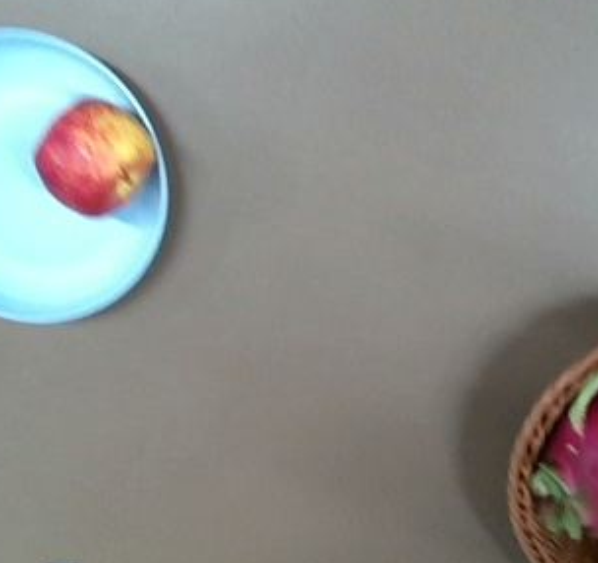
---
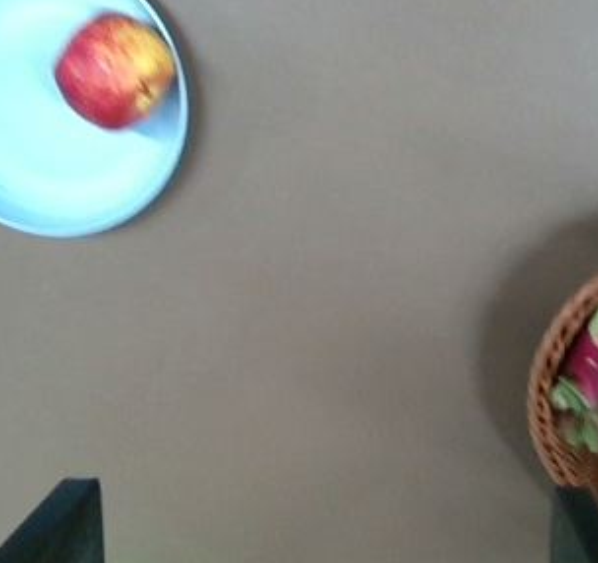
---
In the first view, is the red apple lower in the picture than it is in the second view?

Yes.

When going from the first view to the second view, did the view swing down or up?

Down.

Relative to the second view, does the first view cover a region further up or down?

Up.

